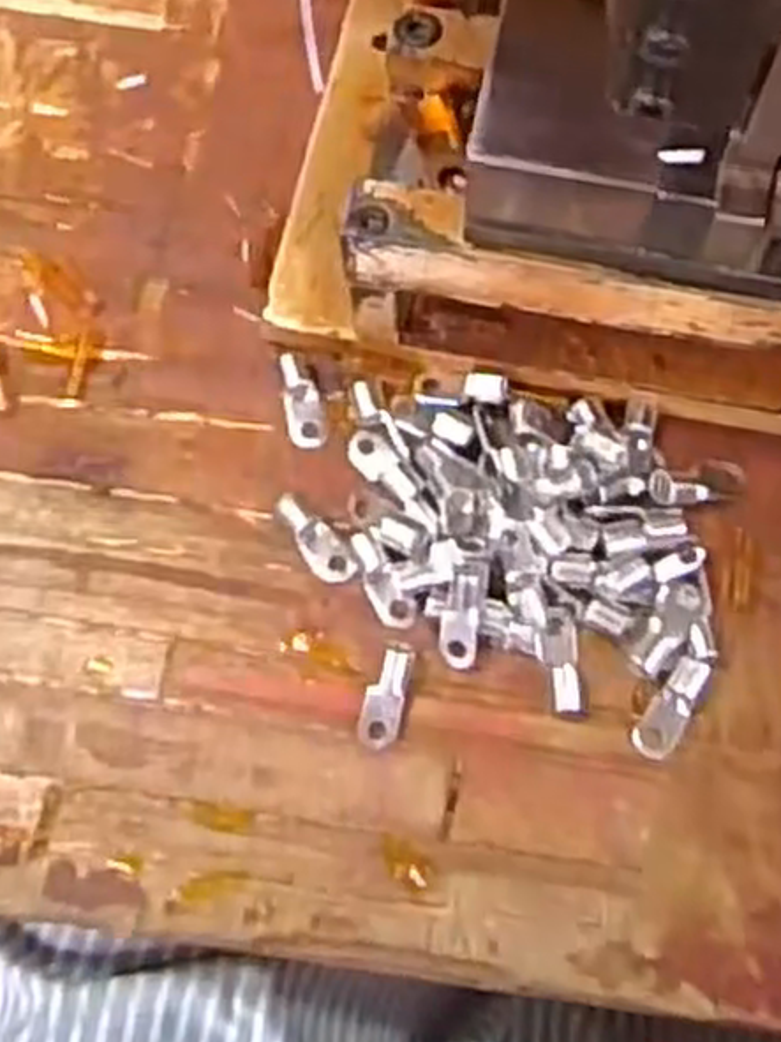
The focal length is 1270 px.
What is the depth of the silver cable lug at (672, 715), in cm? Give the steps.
Endpoints: (705, 657), (644, 759)
True span ≈ 3.6 cm
Span in pixels = √((705 − 644)² + (759 − 657)²) = 119 px
Depth = focal length × true span ÷ span in pixels = 1270 × 3.6 ÷ 119 = 38.4 cm
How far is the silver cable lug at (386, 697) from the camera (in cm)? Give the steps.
Endpoints: (400, 644), (373, 749)
True span ≈ 3.3 cm
Span in pixels = √((400 − 373)² + (749 − 644)²) = 108 px
Depth = focal length × true span ÷ span in pixels = 1270 × 3.3 ÷ 108 = 38.8 cm
